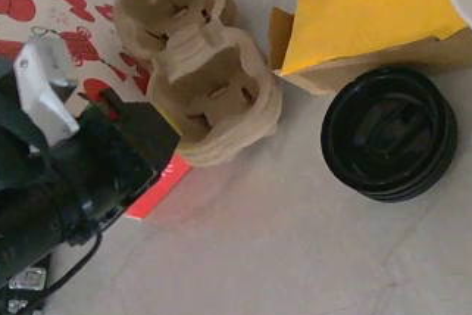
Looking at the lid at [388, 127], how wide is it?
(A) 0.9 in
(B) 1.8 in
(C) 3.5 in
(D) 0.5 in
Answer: (C)
